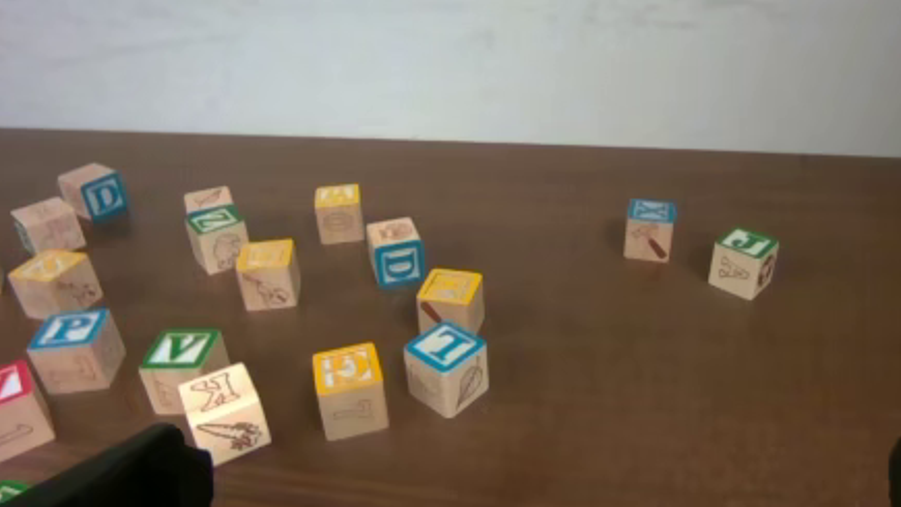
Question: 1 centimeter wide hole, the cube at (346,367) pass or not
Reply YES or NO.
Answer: NO.

